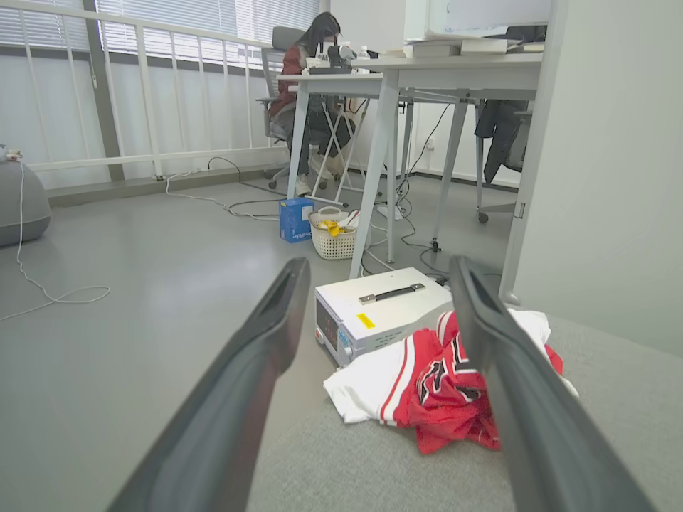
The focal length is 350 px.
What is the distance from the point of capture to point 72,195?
2016 mm

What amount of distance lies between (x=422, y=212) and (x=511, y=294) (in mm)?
1304

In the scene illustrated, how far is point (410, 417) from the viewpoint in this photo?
0.28 metres

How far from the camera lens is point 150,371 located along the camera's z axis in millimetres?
863

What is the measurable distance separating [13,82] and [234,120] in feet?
3.93

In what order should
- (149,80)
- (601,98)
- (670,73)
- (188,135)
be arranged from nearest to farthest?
(670,73), (601,98), (149,80), (188,135)

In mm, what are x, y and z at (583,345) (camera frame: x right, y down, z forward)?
(279, 104, 377)

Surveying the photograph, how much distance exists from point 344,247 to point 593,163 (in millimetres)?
894

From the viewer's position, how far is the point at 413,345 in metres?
0.35

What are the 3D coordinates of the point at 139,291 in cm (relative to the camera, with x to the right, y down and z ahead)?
(-67.0, 11.9, 119.3)

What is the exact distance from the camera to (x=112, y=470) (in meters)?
0.64

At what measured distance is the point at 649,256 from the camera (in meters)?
0.52

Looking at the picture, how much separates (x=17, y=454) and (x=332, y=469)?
29.36 inches

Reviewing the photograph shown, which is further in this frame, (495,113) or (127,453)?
(495,113)

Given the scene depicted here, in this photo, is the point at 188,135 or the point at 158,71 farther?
the point at 188,135

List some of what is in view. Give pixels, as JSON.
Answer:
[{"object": "person", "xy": [309, 50]}]

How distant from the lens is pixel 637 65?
465mm

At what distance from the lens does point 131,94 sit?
6.821 ft
